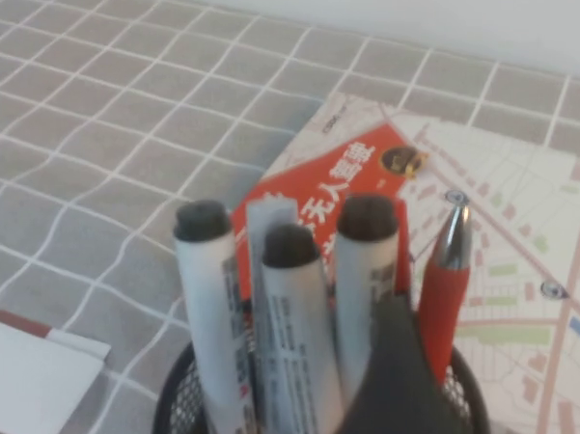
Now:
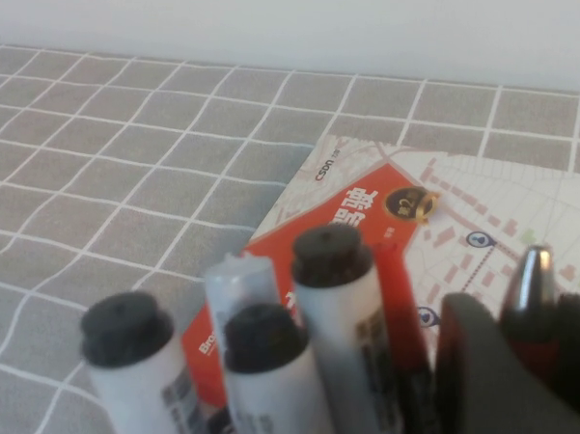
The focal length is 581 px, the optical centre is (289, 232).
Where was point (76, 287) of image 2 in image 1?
[107, 204]
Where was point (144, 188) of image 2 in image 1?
[169, 123]
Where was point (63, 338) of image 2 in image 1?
[95, 244]
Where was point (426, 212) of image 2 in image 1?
[414, 169]
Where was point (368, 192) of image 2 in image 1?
[367, 147]
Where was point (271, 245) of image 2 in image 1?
[281, 184]
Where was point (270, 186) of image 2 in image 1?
[282, 133]
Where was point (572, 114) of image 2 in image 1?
[557, 94]
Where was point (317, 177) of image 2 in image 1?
[324, 130]
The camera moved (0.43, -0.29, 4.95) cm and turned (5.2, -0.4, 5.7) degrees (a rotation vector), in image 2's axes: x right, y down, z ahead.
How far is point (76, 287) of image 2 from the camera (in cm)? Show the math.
Same point in image 1: (107, 204)
Lens distortion: small
With the camera's turn undone = (107, 204) rotated by (-5.2, 0.4, -5.7) degrees = (112, 275)
Parallax in x = 112 - 76 = 36 px
Pixels from centre = 112 - 289 = -177 px
Depth = (focal length · move right - pixels from centre · move ahead) / parallax = (581 · 0.43 - (-177) · 4.95) / 36 = (249.83 - (-876.15)) / 36 = 1125.98 / 36 = 31.3 cm
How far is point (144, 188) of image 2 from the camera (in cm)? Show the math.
Same point in image 1: (169, 123)
Lens distortion: small
With the camera's turn undone = (169, 123) rotated by (-5.2, 0.4, -5.7) degrees = (167, 189)
Parallax in x = 167 - 144 = 23 px
Pixels from centre = 167 - 289 = -122 px
Depth = (focal length · move right - pixels from centre · move ahead) / parallax = (581 · 0.43 - (-122) · 4.95) / 23 = (249.83 - (-603.9)) / 23 = 853.73 / 23 = 37.1 cm
